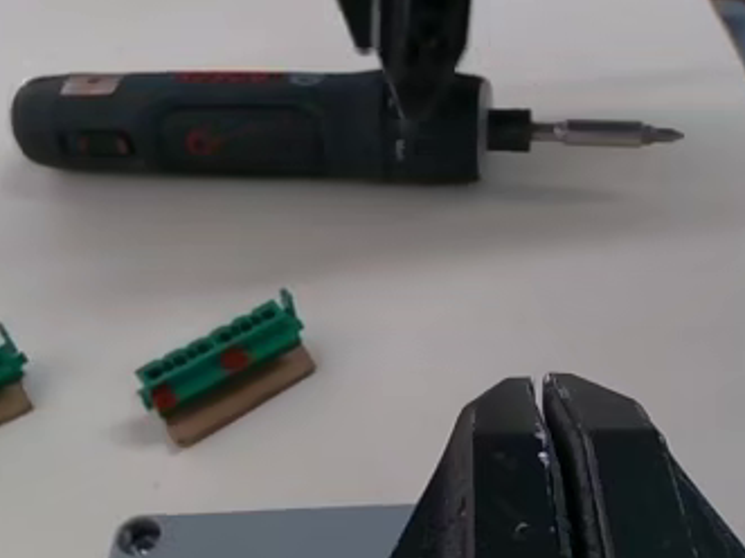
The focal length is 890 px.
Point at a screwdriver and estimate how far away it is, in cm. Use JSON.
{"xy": [147, 122], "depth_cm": 30.9}
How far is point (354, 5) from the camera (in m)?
0.286
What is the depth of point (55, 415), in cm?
25.5
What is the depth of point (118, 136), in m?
0.311
